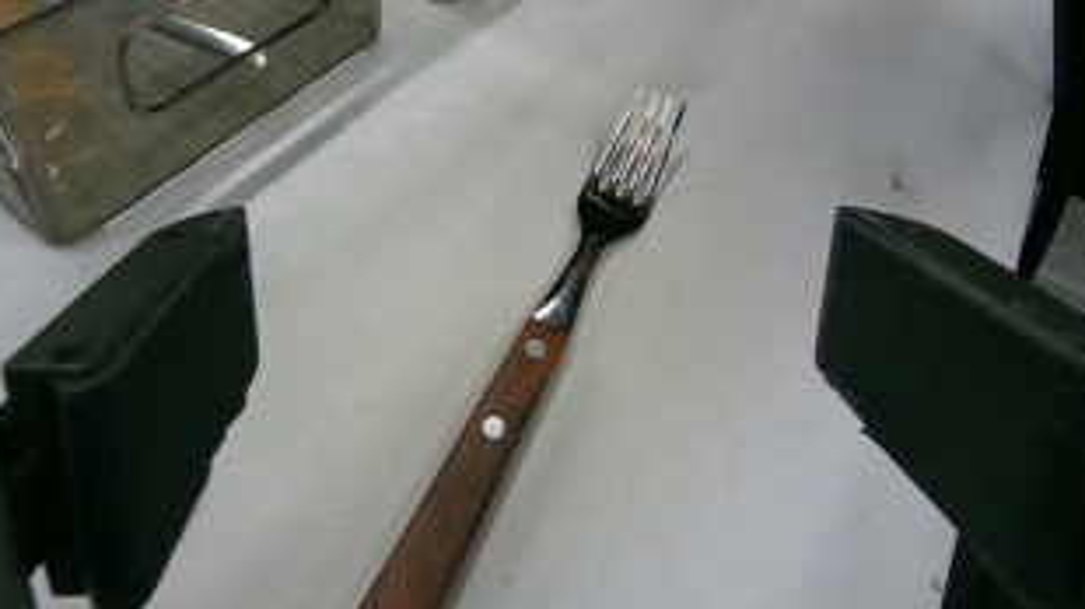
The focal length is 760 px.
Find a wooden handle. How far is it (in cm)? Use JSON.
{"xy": [425, 561], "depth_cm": 16.9}
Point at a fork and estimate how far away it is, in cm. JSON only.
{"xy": [617, 201], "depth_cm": 26.0}
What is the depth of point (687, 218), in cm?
26.3
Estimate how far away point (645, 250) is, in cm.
25.1
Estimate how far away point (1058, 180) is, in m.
0.307
